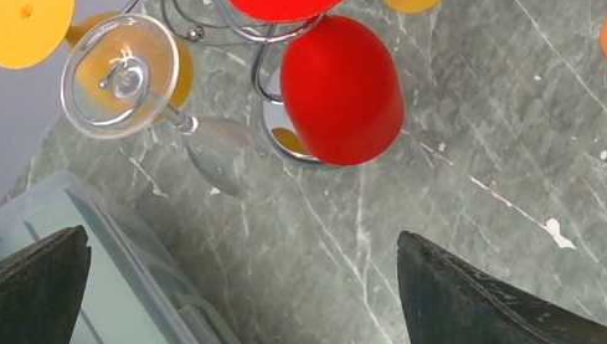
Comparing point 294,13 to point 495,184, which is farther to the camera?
point 495,184

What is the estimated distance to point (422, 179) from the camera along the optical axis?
0.56m

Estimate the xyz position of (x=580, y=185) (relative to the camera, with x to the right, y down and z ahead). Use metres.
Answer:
(0.253, 0.013, 0.510)

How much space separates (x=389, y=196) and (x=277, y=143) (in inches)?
5.60

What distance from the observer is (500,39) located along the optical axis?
0.56 m

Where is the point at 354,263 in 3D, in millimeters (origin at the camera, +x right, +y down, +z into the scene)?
(51, 95, 561)

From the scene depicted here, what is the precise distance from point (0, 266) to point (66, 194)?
0.41m

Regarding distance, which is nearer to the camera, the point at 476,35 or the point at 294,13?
the point at 294,13

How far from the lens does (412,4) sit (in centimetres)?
59.7

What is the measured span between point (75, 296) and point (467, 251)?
0.45 meters

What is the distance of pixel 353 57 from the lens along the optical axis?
32.8cm

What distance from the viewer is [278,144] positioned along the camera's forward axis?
616 millimetres

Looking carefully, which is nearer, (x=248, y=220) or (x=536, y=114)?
(x=536, y=114)

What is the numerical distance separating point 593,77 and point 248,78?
14.24 inches

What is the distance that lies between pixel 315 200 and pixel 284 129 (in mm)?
92

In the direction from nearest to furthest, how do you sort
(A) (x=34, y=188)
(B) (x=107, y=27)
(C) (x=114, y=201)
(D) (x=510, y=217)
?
(B) (x=107, y=27) → (A) (x=34, y=188) → (D) (x=510, y=217) → (C) (x=114, y=201)

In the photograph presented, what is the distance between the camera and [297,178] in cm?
60.1

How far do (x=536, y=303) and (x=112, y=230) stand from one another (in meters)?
0.44

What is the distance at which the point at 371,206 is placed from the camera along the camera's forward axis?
568 millimetres

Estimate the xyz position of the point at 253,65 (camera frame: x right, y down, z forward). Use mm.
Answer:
(-60, -127, 636)

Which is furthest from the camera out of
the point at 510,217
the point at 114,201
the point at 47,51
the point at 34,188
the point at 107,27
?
the point at 114,201

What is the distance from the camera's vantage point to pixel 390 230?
1.824 feet

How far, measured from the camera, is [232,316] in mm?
591
